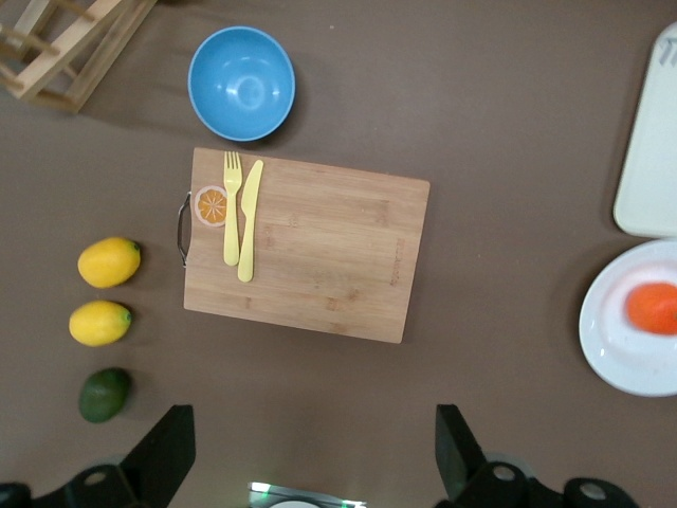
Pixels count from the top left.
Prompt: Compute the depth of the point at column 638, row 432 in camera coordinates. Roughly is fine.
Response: about 623 millimeters

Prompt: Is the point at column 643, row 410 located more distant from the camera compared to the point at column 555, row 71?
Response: yes

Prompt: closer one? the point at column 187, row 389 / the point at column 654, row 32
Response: the point at column 654, row 32

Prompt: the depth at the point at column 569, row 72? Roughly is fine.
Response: about 532 millimeters

